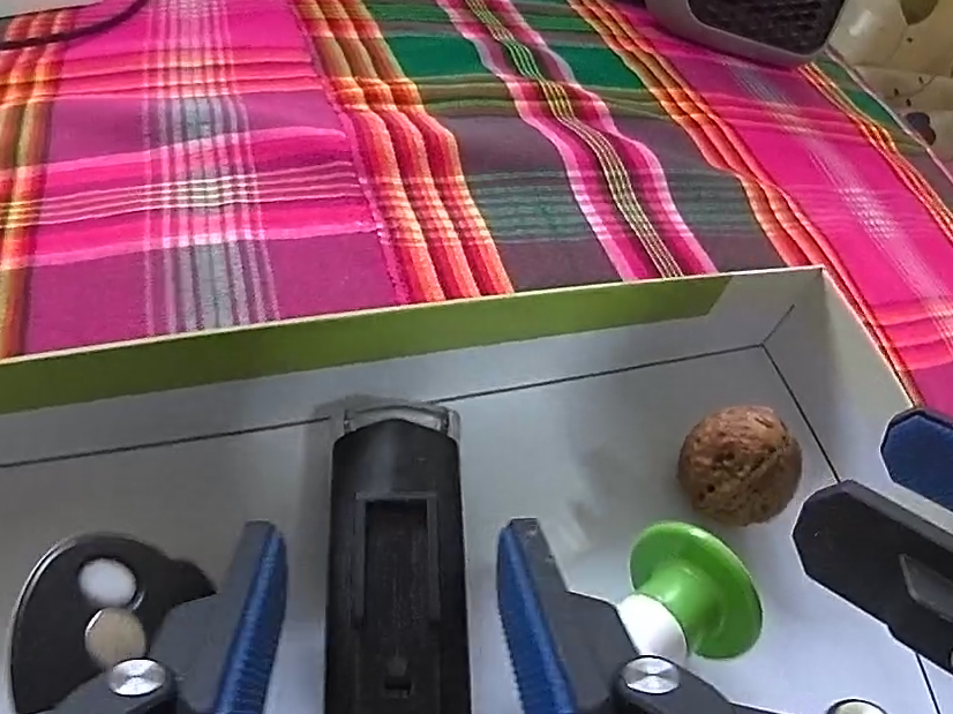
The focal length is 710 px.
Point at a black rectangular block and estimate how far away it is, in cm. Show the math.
Location: (396, 592)
Opposite edges: (328, 577), (465, 577)
Span in the image = 465 - 328 = 137 px
Physical span ≈ 2.4 cm
Depth = focal length × physical span / span in the image = 710 × 2.4 / 137 = 12.4 cm
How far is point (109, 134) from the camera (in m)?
0.207
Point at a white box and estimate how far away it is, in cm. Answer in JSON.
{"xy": [621, 342], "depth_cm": 16.6}
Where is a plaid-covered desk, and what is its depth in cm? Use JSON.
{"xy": [274, 129], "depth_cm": 21.2}
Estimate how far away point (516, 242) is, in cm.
20.4
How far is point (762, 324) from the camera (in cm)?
18.2
